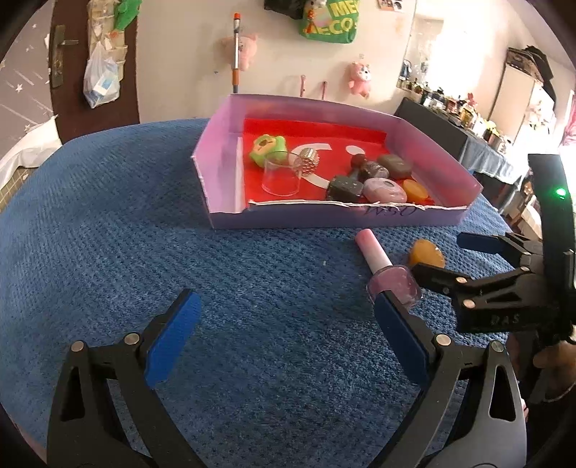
**Question:** How far is the point at (371, 117) to the point at (161, 218)? Answer in cm. Round it. Just the number.
**Answer:** 36

**Question:** What is the distance between the camera and the point at (135, 321)? Answer in cm. Round it. Just the number.
**Answer:** 11

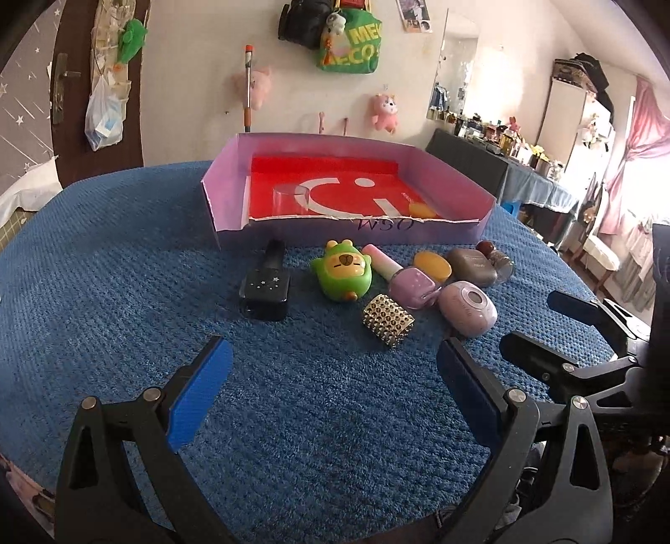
**Question:** How far is the point at (217, 299) to the point at (489, 275)? Answer in cm. Round it. Just the number.
**Answer:** 25

**Question:** What is the distance between the camera and the point at (453, 230)? Answer in cm. Round it. Just the number.
**Answer:** 27

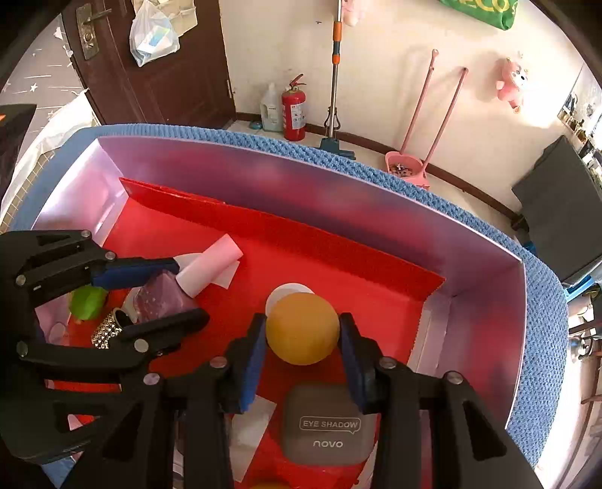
**Question:** How far is the point at (458, 156) to the point at (138, 371)? Answer in cm. Round it. Just the number.
**Answer:** 141

**Question:** What is the distance between the camera and the point at (212, 112)? Answer in cm. Round it. Just the number.
**Answer:** 107

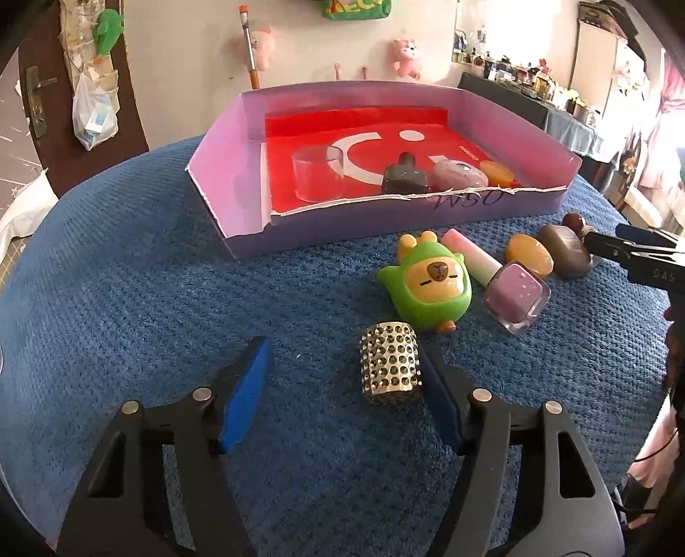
**Question:** How far is the point at (502, 416) to the point at (537, 281)? Answer in cm. Round it. Just the number.
**Answer:** 10

**Question:** What is the distance between the camera and the point at (120, 346)? Answer in cm. Round it. Just the number.
**Answer:** 11

